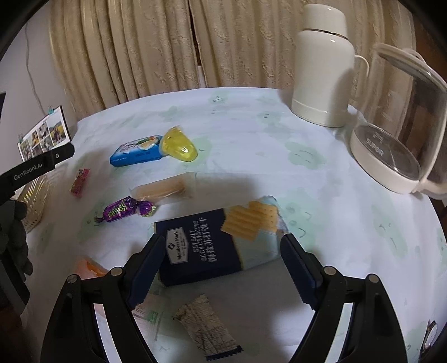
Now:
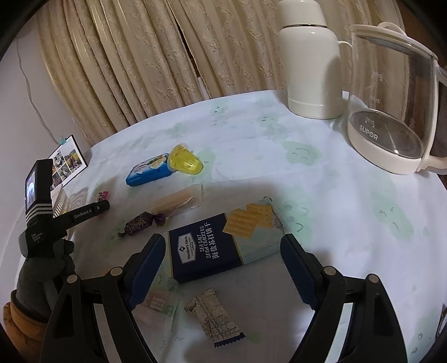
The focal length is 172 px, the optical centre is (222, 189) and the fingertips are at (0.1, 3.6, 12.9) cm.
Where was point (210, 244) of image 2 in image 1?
[206, 244]
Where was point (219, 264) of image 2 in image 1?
[215, 268]
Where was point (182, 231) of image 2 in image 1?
[172, 225]
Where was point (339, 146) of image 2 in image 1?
[341, 155]
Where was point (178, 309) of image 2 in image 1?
[164, 316]
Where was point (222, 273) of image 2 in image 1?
[217, 278]
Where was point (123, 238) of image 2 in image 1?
[100, 224]
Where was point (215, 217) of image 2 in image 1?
[212, 212]
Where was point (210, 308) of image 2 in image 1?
[205, 319]
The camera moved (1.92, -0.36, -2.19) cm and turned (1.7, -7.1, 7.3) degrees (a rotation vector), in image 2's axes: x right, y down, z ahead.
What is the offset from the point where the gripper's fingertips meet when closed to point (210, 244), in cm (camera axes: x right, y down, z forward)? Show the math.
In image 1: (206, 244)
Lens distortion: small
With the camera's turn undone = (206, 244) rotated by (-1.7, 7.1, -7.3) degrees = (235, 250)
Disparity in x = 235 − 210 = 25 px
Pixels from centre = 235 − 222 = 13 px
Depth = (focal length × move right − pixels from centre × move ahead) / disparity = (172 × 1.92 − 13 × (-2.19)) / 25 = (330.24 − (-28.47)) / 25 = 358.71 / 25 = 14.3 cm
Right of the camera ≈ -1.0 cm
Down from the camera ≈ 4.8 cm
Offset = (right, down, depth) − fingertips = (-1.0, 4.8, 14.3) − (0.1, 3.6, 12.9) = (-1.1, 1.2, 1.4) cm
Between the fingers? maybe
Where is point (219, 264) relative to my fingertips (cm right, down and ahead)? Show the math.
In image 1: (215, 268)
Lens distortion: small
With the camera's turn undone = (215, 268) rotated by (-1.7, 7.1, -7.3) degrees = (247, 274)
Disparity in x = 247 − 219 = 28 px
Pixels from centre = 247 − 222 = 25 px
Depth = (focal length × move right − pixels from centre × move ahead) / disparity = (172 × 1.92 − 25 × (-2.19)) / 28 = (330.24 − (-54.75)) / 28 = 384.99 / 28 = 13.7 cm
Right of the camera ≈ -0.2 cm
Down from the camera ≈ 6.5 cm
Offset = (right, down, depth) − fingertips = (-0.2, 6.5, 13.7) − (0.1, 3.6, 12.9) = (-0.3, 2.9, 0.8) cm
Between the fingers? no
